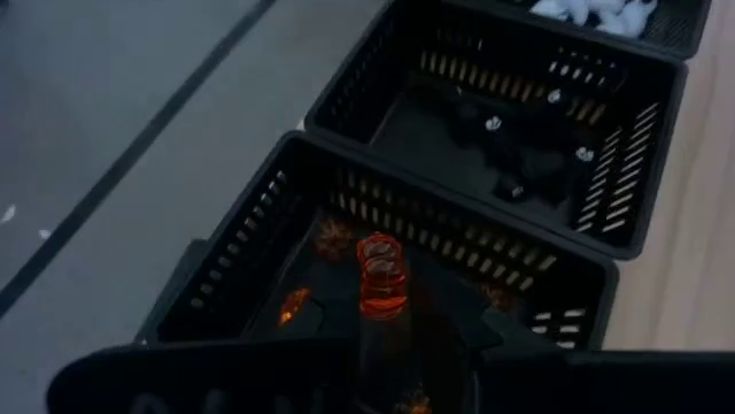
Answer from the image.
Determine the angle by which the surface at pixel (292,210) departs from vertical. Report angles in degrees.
13°
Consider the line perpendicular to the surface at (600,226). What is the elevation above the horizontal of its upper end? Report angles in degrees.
11°
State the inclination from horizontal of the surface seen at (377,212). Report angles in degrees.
78°
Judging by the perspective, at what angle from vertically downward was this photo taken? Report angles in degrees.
24°
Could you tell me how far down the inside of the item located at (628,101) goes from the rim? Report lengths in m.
0.049 m
